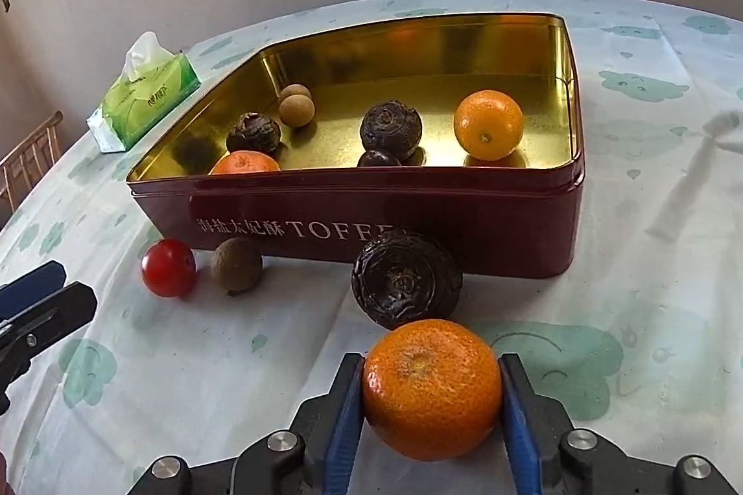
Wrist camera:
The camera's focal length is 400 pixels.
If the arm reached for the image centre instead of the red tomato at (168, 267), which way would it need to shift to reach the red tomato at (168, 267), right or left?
Left.
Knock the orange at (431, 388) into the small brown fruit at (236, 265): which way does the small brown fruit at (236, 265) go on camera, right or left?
Left.
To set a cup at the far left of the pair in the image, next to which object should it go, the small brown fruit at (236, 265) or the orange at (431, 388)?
The small brown fruit.
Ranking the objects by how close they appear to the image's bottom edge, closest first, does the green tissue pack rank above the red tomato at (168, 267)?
No.
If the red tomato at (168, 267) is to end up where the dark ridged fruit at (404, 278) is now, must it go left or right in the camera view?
Right.
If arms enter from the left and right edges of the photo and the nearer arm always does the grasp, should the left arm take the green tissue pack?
Yes.
